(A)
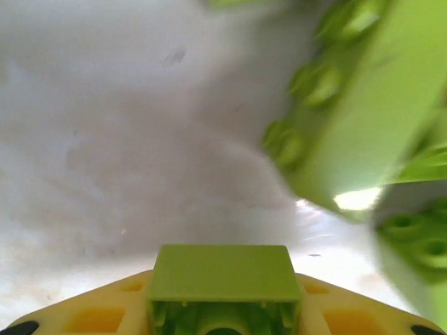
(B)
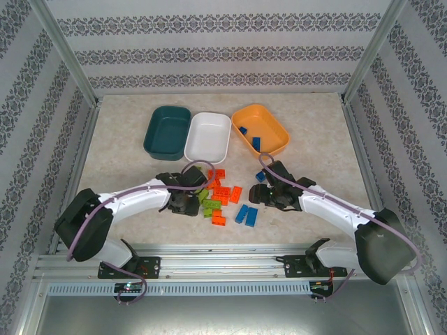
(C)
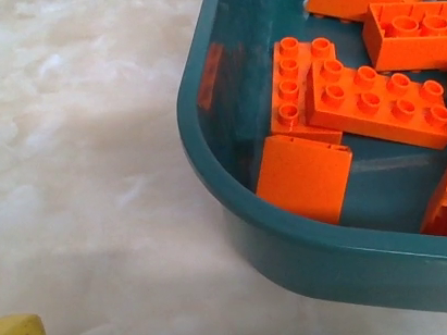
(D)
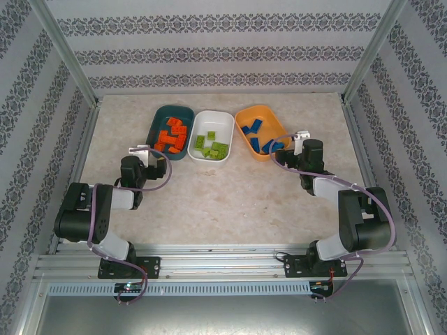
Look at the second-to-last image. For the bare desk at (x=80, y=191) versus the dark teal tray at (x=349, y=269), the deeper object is the bare desk.
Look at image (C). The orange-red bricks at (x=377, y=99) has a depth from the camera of 17.8 centimetres.
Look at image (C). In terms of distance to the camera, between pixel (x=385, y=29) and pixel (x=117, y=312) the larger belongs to pixel (x=385, y=29).
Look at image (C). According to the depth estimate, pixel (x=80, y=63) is 24.5 centimetres from the camera.
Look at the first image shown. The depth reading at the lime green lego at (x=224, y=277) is 7.5 centimetres.
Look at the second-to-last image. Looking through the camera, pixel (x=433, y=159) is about 18.2 centimetres away.
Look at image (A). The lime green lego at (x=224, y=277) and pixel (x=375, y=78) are 5.3 centimetres apart.
